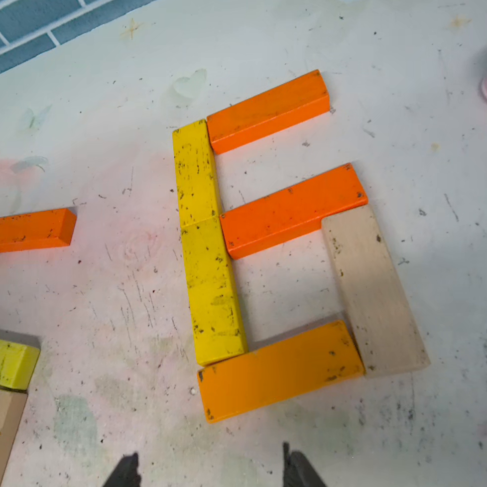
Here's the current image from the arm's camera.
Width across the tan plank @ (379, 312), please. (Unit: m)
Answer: 0.030 meters
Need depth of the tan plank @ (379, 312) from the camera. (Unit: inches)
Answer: 6.9 inches
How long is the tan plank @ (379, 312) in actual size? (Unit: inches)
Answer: 3.5 inches
